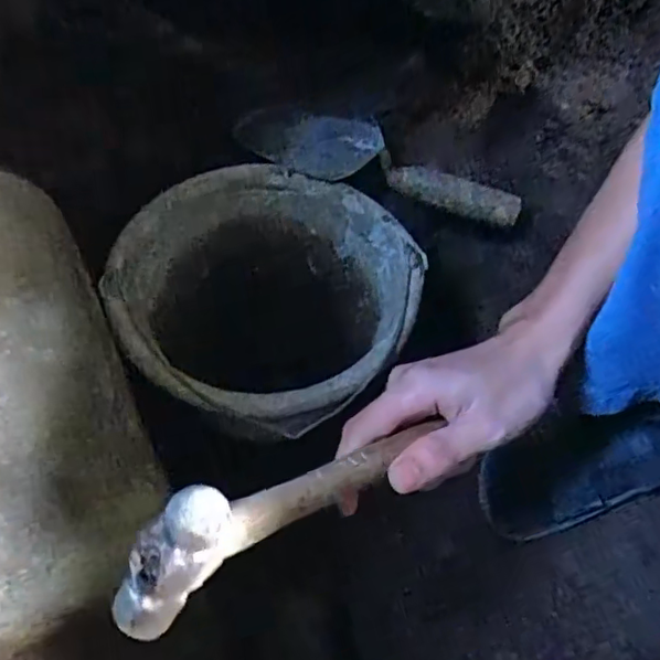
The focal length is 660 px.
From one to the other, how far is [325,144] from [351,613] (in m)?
0.422

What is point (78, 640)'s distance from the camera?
0.430 m

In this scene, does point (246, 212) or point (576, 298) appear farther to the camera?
point (246, 212)

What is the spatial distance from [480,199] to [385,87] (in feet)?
0.456

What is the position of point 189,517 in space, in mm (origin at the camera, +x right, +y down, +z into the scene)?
(-47, 63, 221)

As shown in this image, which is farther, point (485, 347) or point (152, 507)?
point (152, 507)

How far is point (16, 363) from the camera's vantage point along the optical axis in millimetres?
373

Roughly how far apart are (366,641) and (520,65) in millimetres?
526

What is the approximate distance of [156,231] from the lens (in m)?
0.565

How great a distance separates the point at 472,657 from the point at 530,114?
490mm

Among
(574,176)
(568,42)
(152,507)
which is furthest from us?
(574,176)

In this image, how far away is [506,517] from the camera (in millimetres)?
569

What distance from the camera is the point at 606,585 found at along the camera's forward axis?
0.569 metres

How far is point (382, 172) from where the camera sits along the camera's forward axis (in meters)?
0.616

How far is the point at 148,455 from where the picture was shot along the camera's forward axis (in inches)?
17.52

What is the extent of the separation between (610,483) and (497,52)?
15.12 inches

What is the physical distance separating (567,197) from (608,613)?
38.5cm

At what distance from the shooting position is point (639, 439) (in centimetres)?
53.8

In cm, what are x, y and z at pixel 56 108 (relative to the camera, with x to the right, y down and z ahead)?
(-23.4, -19.0, 56.2)

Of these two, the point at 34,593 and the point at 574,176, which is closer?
the point at 34,593

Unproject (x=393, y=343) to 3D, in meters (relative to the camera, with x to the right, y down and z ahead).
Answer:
(0.049, 0.011, 0.504)

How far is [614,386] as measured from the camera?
0.430 metres

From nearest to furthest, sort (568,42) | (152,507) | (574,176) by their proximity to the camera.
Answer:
(152,507) < (568,42) < (574,176)
